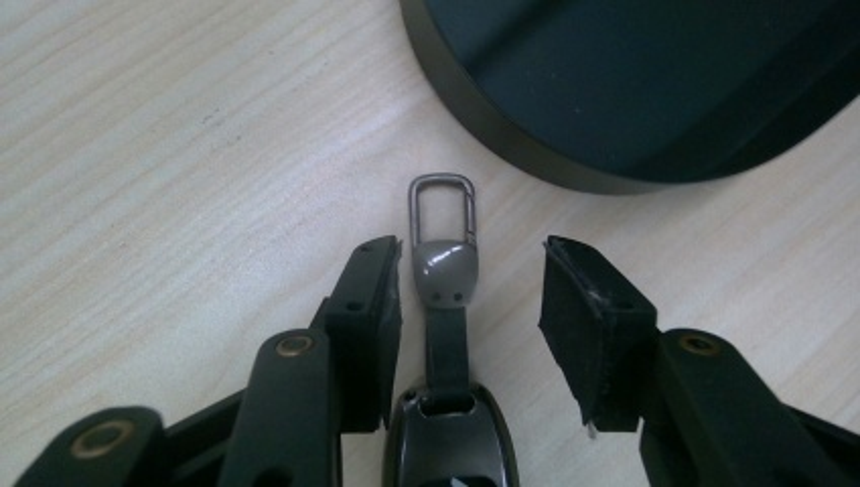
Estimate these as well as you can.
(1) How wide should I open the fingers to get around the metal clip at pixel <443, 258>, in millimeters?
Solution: ~20 millimeters
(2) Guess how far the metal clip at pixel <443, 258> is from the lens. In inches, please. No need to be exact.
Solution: ~5 inches
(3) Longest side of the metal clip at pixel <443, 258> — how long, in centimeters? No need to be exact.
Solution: ~4 centimeters
